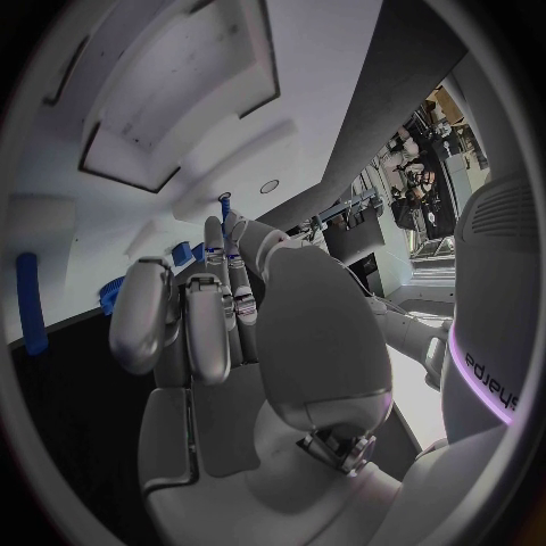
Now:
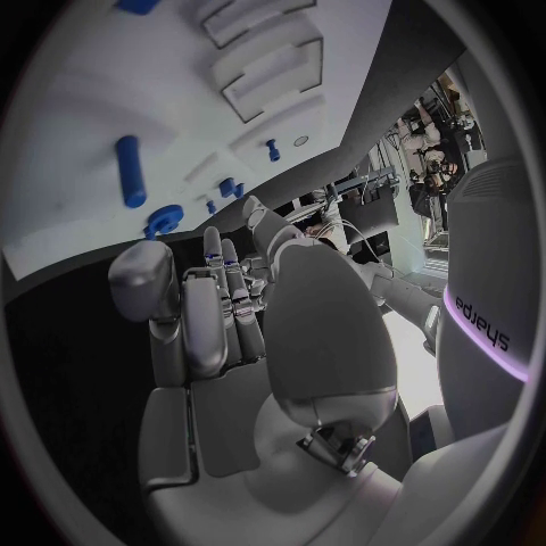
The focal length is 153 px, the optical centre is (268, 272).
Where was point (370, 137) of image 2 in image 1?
[355, 166]
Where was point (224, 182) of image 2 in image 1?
[176, 248]
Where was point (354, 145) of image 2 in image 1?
[337, 177]
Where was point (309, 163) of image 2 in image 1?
[287, 203]
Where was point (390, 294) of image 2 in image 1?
[386, 329]
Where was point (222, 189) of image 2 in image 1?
[175, 258]
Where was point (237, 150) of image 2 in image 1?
[179, 214]
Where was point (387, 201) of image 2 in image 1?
[372, 223]
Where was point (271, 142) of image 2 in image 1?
[224, 197]
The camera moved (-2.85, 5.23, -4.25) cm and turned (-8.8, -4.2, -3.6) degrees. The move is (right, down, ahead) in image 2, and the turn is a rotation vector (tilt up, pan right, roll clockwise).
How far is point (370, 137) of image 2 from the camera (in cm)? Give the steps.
Same point in image 1: (355, 166)
Lens distortion: too large to triangulate
Depth by eye ≈ 23.8 cm
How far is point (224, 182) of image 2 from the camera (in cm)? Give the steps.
Same point in image 1: (176, 248)
Lens distortion: too large to triangulate
Depth by eye ≈ 20.4 cm
